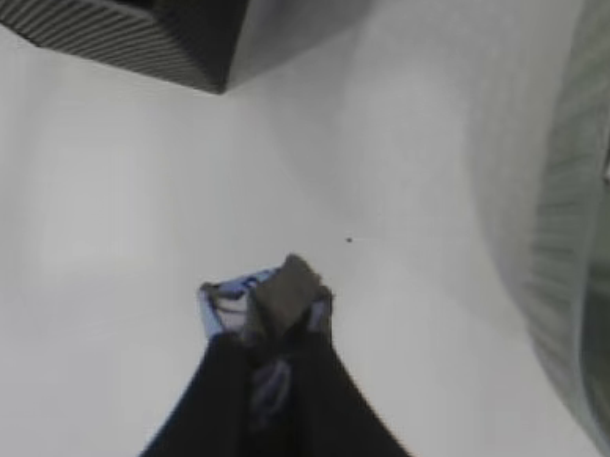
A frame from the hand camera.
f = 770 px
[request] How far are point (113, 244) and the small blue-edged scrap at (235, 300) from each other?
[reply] around 15.1 cm
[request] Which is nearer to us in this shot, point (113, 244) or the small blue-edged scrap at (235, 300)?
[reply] the small blue-edged scrap at (235, 300)
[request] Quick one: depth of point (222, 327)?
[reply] around 12.2 cm
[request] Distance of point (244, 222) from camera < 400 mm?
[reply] yes
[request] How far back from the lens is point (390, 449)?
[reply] around 8.6 cm
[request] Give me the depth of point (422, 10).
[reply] around 26.1 cm
